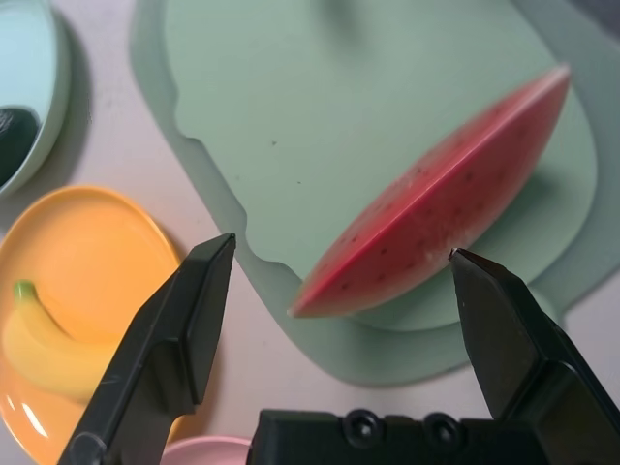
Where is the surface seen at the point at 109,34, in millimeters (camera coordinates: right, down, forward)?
(-154, -155, 292)

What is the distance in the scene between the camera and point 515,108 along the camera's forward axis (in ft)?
0.41

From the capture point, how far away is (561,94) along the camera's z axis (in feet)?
0.41

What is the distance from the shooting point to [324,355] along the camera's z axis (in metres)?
0.22

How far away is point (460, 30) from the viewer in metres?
0.20

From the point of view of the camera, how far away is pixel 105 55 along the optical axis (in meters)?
0.29

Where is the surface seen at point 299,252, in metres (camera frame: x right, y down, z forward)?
(-0.006, 0.010, 0.227)

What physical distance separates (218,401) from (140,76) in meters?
0.23

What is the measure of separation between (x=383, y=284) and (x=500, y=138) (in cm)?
6.7

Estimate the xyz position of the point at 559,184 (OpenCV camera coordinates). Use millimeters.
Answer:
(117, -24, 179)

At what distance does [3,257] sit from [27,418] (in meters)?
0.12

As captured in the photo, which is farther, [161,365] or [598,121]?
[598,121]

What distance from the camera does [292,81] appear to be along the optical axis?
9.28 inches

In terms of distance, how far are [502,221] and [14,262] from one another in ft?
1.12

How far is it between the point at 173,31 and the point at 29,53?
143 mm

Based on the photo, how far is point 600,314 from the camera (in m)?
0.17

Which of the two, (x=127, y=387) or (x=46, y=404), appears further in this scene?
(x=46, y=404)

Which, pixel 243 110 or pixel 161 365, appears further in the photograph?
pixel 243 110

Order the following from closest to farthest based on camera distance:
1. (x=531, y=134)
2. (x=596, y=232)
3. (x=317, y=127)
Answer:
(x=531, y=134) → (x=596, y=232) → (x=317, y=127)

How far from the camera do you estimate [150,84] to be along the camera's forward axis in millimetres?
275

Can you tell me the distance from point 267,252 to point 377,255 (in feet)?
0.35

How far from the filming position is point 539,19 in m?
0.19

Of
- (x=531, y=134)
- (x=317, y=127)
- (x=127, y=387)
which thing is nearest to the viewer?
(x=127, y=387)
